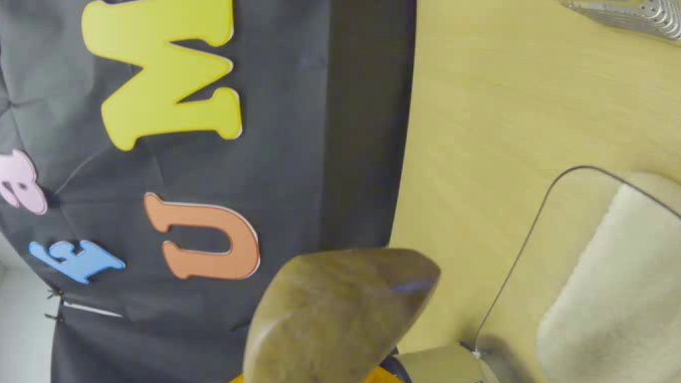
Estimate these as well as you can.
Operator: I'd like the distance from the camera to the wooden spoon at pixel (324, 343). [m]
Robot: 0.065m
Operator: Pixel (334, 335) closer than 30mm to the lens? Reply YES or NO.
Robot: NO
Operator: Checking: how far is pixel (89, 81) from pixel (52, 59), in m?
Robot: 0.121m
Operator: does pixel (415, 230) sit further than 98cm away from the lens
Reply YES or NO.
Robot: NO
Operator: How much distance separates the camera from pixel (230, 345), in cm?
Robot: 99.0cm
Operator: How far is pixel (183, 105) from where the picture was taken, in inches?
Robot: 22.5in
